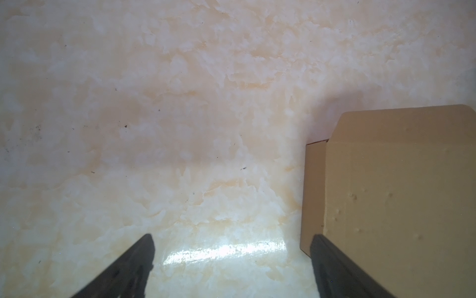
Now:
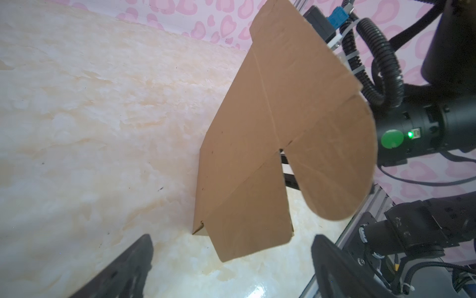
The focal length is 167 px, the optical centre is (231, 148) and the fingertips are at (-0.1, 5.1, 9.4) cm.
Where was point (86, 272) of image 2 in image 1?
[175, 216]
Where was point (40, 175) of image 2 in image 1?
[156, 121]
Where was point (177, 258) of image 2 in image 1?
[239, 239]
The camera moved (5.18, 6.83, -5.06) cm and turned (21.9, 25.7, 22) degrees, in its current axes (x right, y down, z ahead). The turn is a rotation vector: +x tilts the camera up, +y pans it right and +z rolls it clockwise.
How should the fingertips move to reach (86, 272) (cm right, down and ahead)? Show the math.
Match in image 1: (175, 216)
Lens distortion: small
Corrected for the turn = (175, 216) rotated by (-21.9, -25.7, -22) degrees = (99, 408)
Shift in y = 408 − 272 = 136 px
Pixels from centre = 408 − 148 = 260 px
Depth = (focal length × move down − pixels from centre × move ahead) / shift = (167 × 6.83 − 260 × (-5.06)) / 136 = (1140.61 − (-1315.6)) / 136 = 2456.21 / 136 = 18.1 cm
Right of the camera ≈ -15.8 cm
Down from the camera ≈ 12.6 cm
Offset = (right, down, depth) − fingertips = (-15.8, 12.6, 18.1) − (-0.1, 5.1, 9.4) = (-15.7, 7.5, 8.7) cm
Between the fingers? no
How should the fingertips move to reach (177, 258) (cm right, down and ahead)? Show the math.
Match in image 1: (239, 239)
Lens distortion: small
Corrected for the turn = (239, 239) rotated by (-21.9, -25.7, -22) degrees = (216, 357)
Shift in y = 357 − 258 = 99 px
Pixels from centre = 357 − 148 = 209 px
Depth = (focal length × move down − pixels from centre × move ahead) / shift = (167 × 6.83 − 209 × (-5.06)) / 99 = (1140.61 − (-1057.54)) / 99 = 2198.15 / 99 = 22.2 cm
Right of the camera ≈ -7.2 cm
Down from the camera ≈ 13.7 cm
Offset = (right, down, depth) − fingertips = (-7.2, 13.7, 22.2) − (-0.1, 5.1, 9.4) = (-7.1, 8.6, 12.8) cm
Between the fingers? no
